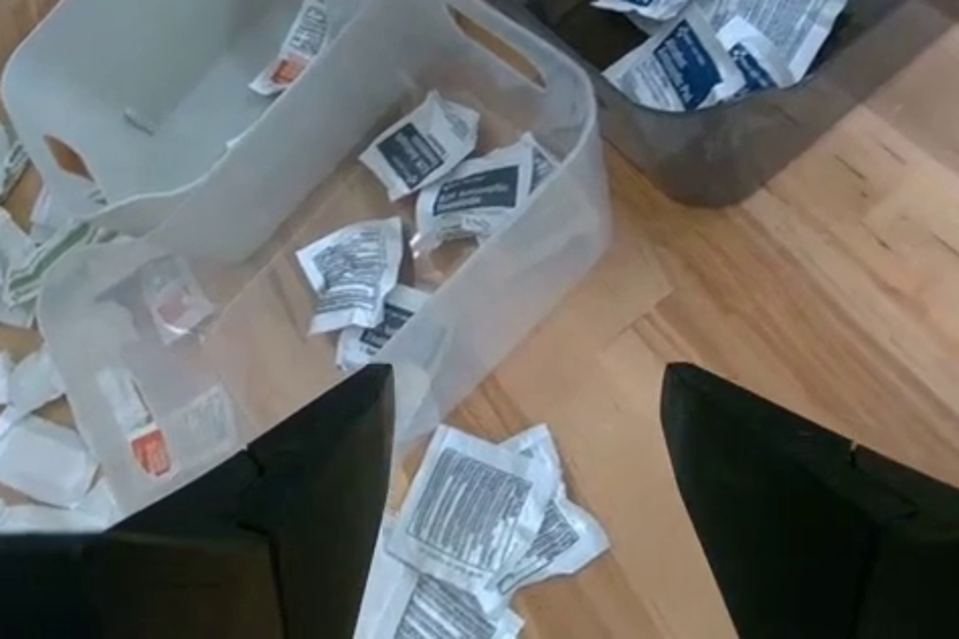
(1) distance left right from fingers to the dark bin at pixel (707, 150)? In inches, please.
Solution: 2.4 inches to the right or so.
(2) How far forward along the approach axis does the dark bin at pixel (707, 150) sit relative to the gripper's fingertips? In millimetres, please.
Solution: Around 108 millimetres forward.
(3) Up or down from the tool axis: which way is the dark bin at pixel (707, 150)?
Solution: Move up.
